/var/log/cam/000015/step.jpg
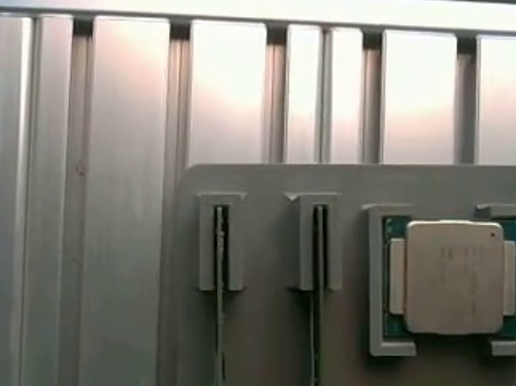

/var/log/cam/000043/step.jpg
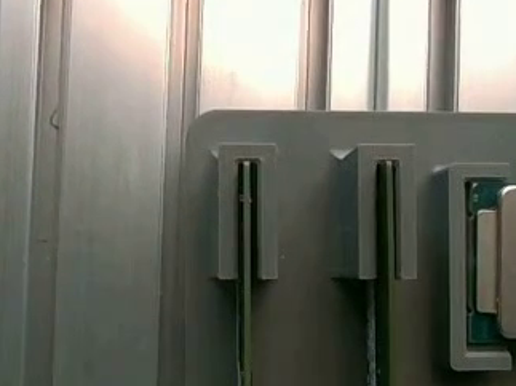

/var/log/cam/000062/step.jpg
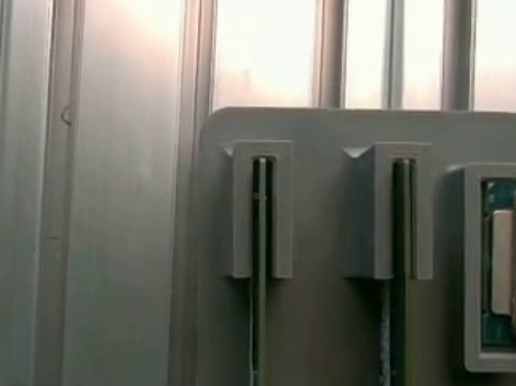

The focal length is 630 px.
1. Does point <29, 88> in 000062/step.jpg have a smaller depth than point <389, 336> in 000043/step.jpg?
Nope.
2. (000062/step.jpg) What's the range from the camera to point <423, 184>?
16.5 centimetres.
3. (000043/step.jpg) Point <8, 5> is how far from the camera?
19.4 centimetres.
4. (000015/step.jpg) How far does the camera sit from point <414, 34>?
27.3 centimetres.
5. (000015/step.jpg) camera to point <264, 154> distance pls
26.2 centimetres.
